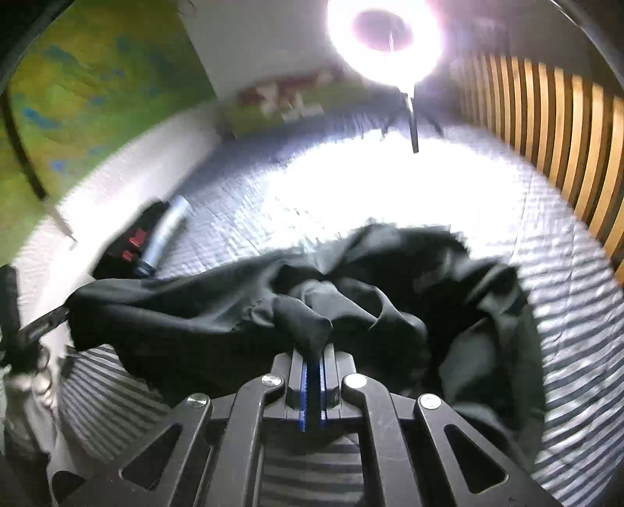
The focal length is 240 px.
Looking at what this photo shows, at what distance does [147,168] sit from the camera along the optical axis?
862 mm

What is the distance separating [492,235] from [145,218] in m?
0.753

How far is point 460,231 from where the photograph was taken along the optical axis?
1.037ft

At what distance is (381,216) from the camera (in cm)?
39.1

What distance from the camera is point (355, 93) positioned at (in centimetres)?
97.0

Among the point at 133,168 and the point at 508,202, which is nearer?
the point at 508,202

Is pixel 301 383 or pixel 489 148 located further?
pixel 489 148

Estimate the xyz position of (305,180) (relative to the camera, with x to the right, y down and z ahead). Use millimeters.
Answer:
(-18, -221, 557)

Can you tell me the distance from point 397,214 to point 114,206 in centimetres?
104.1

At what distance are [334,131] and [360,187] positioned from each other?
455 millimetres

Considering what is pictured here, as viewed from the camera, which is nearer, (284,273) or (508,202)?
(284,273)

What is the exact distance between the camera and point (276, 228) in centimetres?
46.5

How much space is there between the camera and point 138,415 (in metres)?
0.282

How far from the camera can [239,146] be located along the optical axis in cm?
108.3

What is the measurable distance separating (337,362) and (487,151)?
0.622 metres

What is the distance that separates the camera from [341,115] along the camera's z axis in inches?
35.94

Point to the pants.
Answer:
(218,312)

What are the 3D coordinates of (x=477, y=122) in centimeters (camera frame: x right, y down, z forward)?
(53.9, -49.2, 54.7)
